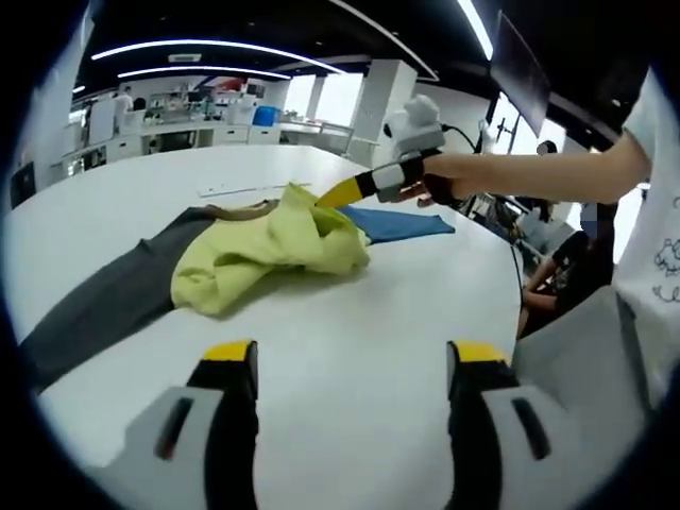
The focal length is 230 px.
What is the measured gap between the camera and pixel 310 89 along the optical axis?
18.518 feet

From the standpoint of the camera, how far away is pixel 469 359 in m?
0.087

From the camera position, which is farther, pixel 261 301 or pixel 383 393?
pixel 261 301

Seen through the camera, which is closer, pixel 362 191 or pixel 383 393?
pixel 383 393

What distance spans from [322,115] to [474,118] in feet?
13.522

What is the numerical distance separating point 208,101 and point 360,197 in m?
6.552

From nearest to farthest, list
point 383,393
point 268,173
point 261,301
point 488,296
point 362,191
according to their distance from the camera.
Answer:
1. point 383,393
2. point 261,301
3. point 362,191
4. point 488,296
5. point 268,173

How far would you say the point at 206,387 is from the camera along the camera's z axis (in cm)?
5.8

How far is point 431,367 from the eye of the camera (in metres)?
0.197

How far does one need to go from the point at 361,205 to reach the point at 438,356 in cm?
39.7

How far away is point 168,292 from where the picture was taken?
178 millimetres

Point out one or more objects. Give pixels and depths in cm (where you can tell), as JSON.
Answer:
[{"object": "dark grey cloth", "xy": [101, 303]}, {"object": "yellow-green garment", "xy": [271, 250], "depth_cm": 23.0}, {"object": "blue sheet", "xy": [398, 224], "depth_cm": 48.1}, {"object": "white table", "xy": [361, 340], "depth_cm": 21.1}]

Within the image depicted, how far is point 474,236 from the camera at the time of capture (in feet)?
1.886

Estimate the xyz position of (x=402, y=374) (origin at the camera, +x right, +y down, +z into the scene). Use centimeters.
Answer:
(5.0, 11.9, 18.4)

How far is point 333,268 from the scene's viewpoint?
26.0 centimetres

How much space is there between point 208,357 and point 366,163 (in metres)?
4.385

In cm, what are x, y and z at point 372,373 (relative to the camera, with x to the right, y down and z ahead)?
(2.1, 11.3, 18.1)

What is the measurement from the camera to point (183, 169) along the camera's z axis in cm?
50.3
